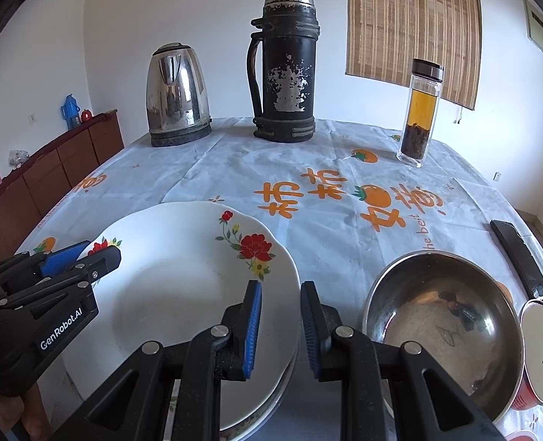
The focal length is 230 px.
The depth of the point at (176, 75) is 39 centimeters.
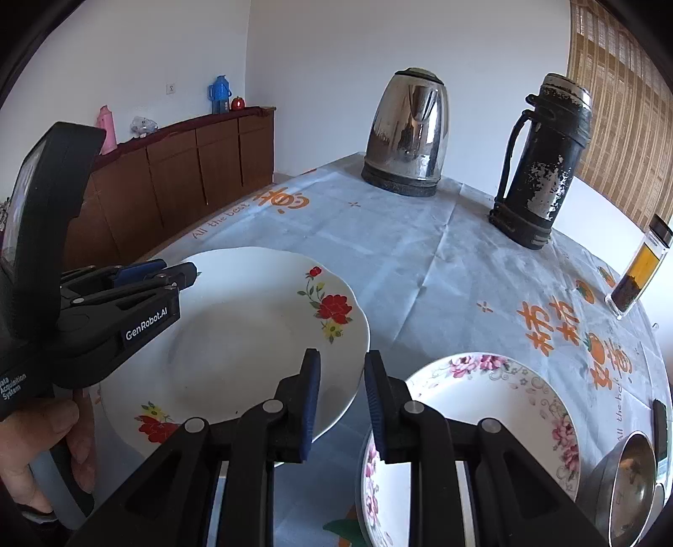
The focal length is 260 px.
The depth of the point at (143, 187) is 123 centimeters.
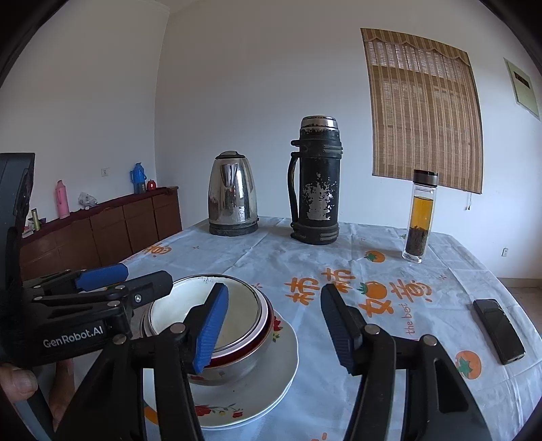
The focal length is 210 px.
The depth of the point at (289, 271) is 41 centimeters.
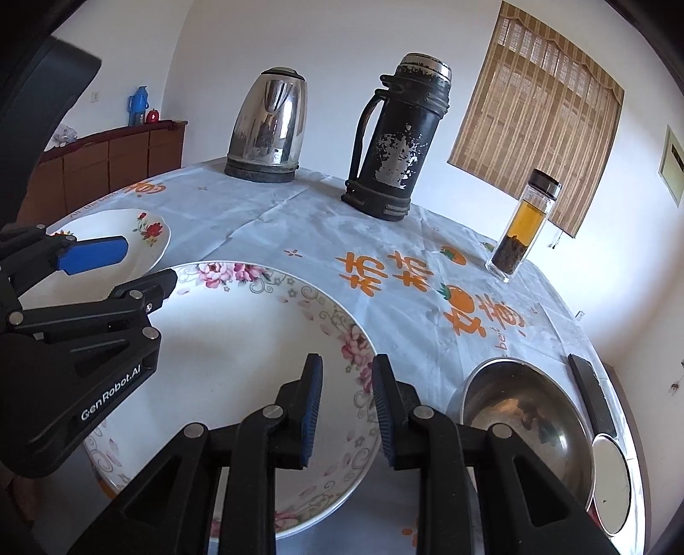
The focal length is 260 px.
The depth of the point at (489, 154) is 137 centimeters.
